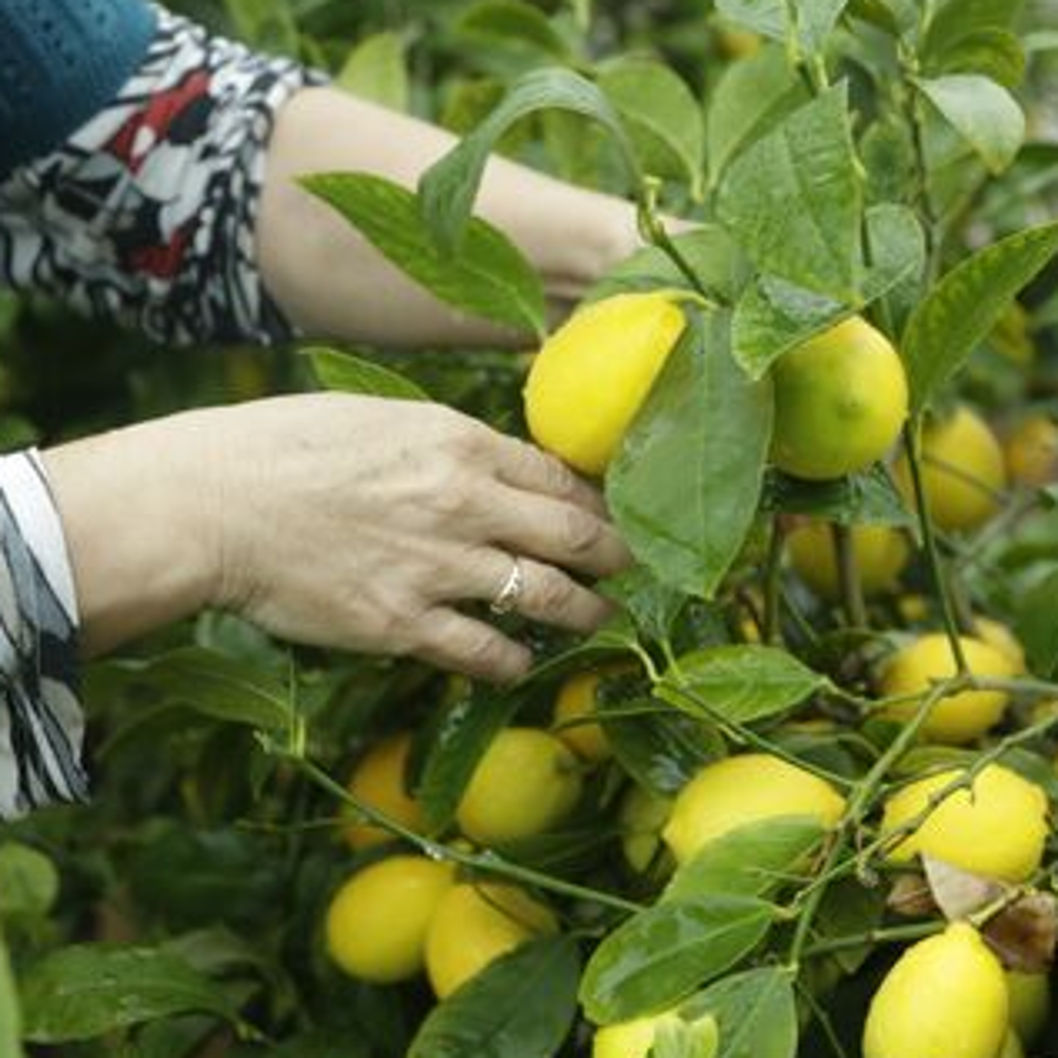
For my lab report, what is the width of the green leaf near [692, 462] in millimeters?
From the image, the width of the green leaf near [692, 462] is estimated at 49 mm.
